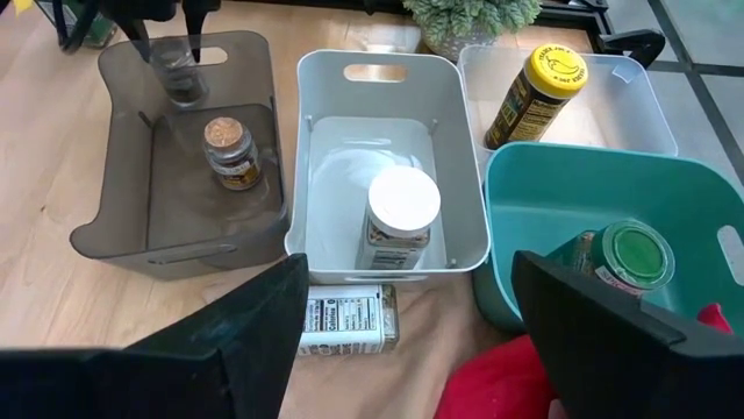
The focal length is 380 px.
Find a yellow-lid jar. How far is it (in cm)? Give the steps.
Pixel: (534, 94)
Endpoints: (490, 148), (572, 51)
Size in the image = sqrt((572 - 490)**2 + (148 - 51)**2) = 127 px
Real size ~ 11.2 cm
Distance = focal length * real size / size in the image = 380 * 11.2 / 127 = 33.5 cm
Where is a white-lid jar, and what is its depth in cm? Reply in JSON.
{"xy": [400, 219], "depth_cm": 22.7}
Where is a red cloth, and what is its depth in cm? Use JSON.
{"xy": [500, 384], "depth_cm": 26.1}
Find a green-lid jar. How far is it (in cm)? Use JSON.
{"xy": [629, 258], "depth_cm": 22.7}
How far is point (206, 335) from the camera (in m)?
0.063
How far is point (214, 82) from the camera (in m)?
0.364
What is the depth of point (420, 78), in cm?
35.1
